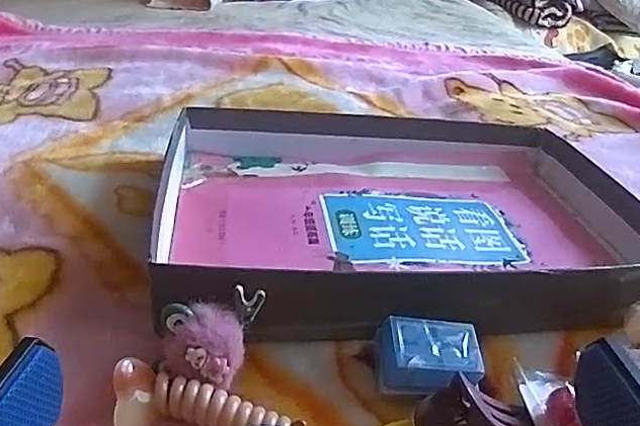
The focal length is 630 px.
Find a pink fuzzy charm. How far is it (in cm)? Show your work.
Location: (206, 348)
Edge pixels: (163, 346), (245, 346)
Size in the image = 245 - 163 = 82 px
True size: about 3.3 cm
Distance from the camera = focal length * true size / size in the image = 630 * 3.3 / 82 = 25.4 cm
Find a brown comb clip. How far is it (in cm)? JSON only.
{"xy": [470, 419], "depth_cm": 21.6}
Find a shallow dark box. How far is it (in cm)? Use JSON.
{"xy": [418, 306], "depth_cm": 28.5}
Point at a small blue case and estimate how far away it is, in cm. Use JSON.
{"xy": [427, 357], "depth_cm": 25.2}
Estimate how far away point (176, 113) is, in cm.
56.8
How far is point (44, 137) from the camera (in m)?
0.49
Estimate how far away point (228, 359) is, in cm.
24.0
